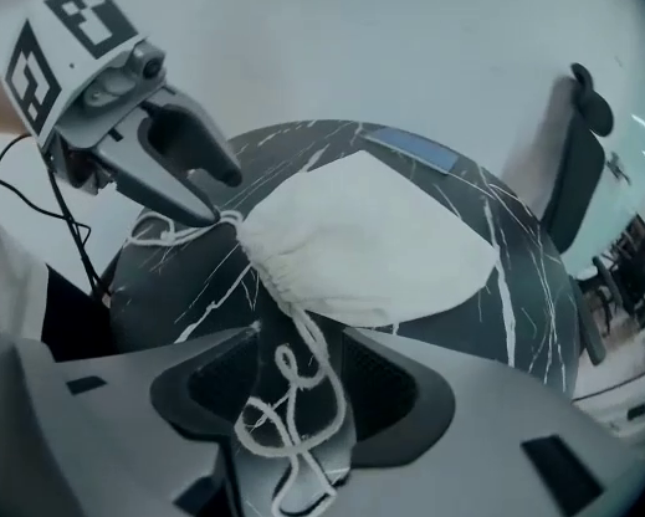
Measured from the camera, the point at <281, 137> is 38 centimeters away.
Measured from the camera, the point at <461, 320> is 17 centimeters away.
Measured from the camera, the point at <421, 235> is 22 centimeters away.
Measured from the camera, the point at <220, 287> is 16 centimeters away.
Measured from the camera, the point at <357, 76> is 39 centimeters away.
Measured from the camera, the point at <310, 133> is 40 centimeters away.
